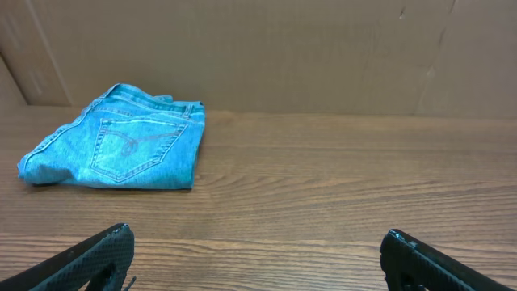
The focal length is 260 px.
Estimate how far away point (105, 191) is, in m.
0.36
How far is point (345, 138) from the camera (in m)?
0.52
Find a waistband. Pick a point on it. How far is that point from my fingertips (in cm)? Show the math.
Where the fingertips would meet: at (257, 239), depth ≈ 9.5 cm
Waistband: at (130, 92), depth ≈ 52.7 cm
Ahead = object depth − fingertip depth = 52.7 − 9.5 = 43.2 cm
Right of the fingertips ≈ -26.0 cm
Down from the fingertips ≈ -14.2 cm
Total distance = √(ahead² + right² + down²) = √(43.2² + (-26.0)² + (-14.2)²) = 52.4 cm
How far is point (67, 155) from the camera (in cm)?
37.3
